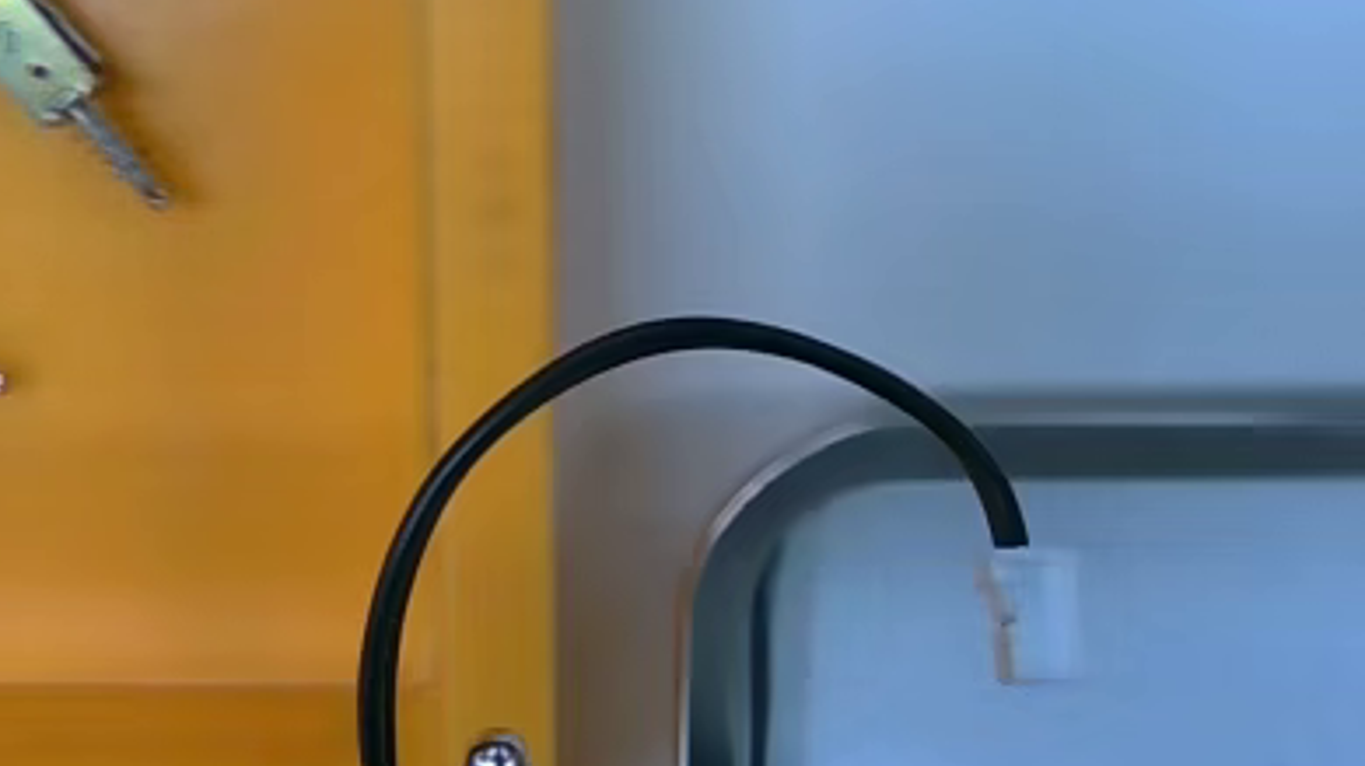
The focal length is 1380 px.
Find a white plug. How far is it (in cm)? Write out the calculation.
Pixel: (1034, 603)
Endpoints: (993, 617), (1077, 612)
Apparent span = √((1077 - 993)² + (617 - 612)²) = 84 px
True span ≈ 1.7 cm
Depth = focal length · true span / apparent span = 1380 · 1.7 / 84 = 27.9 cm
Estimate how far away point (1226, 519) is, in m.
0.27
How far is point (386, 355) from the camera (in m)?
0.26
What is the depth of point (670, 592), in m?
0.28
